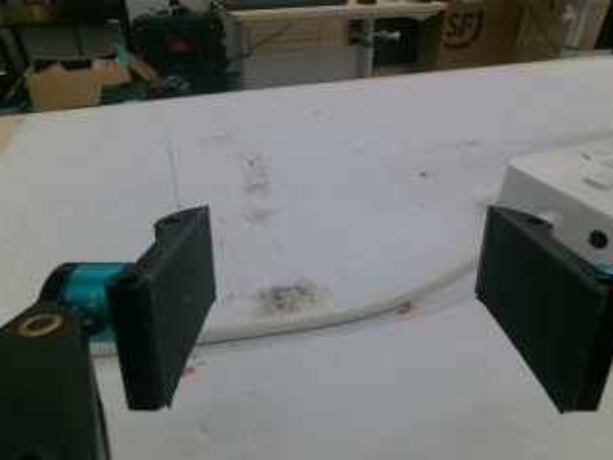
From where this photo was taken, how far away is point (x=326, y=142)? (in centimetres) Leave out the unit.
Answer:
35.1
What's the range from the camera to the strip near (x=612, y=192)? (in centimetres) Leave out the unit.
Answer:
21.5
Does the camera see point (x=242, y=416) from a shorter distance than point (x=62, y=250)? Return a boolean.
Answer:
True
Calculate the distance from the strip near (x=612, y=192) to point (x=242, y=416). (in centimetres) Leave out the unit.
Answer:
21.3
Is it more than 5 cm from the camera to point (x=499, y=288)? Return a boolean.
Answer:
True
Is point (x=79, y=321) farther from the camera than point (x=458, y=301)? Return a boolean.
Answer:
False
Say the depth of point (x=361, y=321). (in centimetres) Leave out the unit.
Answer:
18.5
